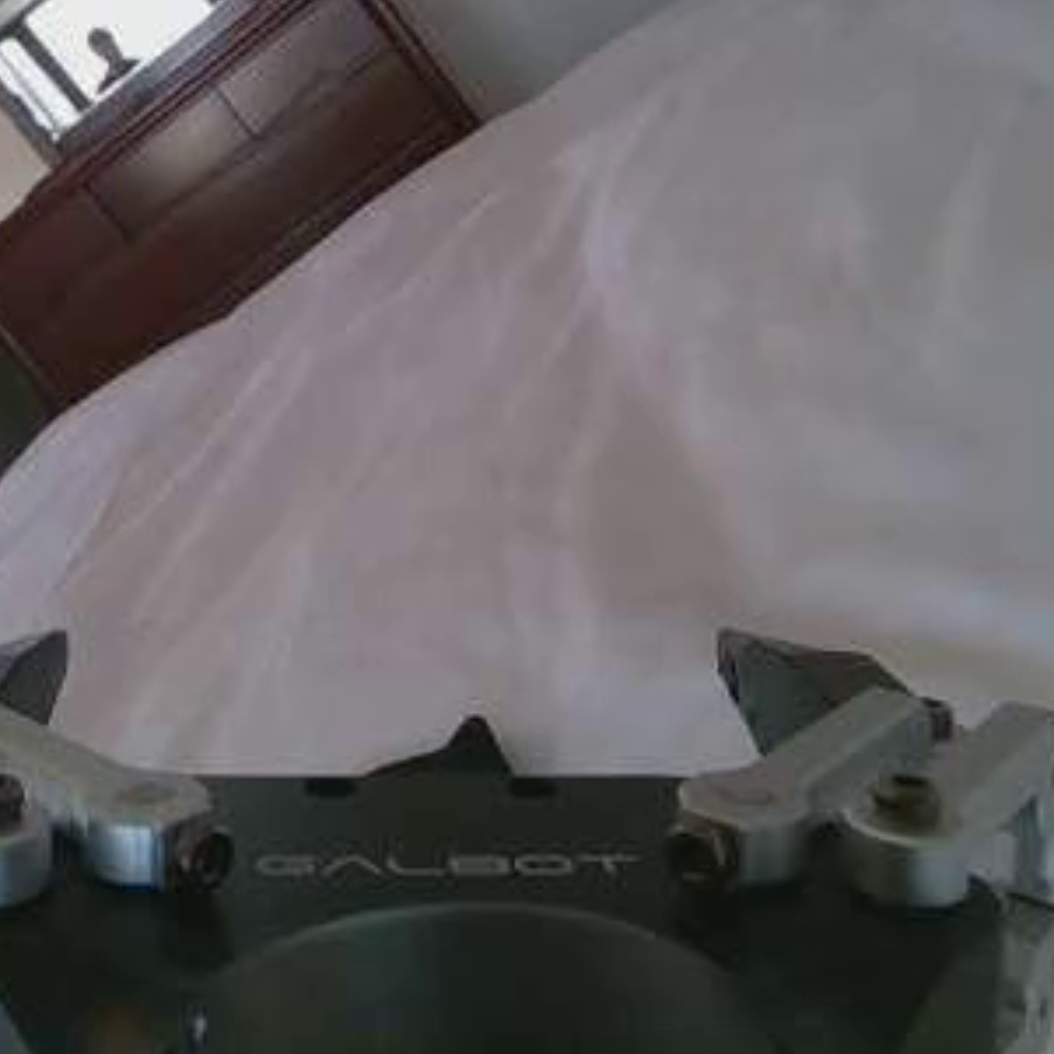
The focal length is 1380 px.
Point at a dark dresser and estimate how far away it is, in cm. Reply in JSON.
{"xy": [320, 96], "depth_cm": 288.8}
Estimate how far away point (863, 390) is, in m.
0.43
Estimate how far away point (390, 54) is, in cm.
285.4
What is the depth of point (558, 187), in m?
0.92
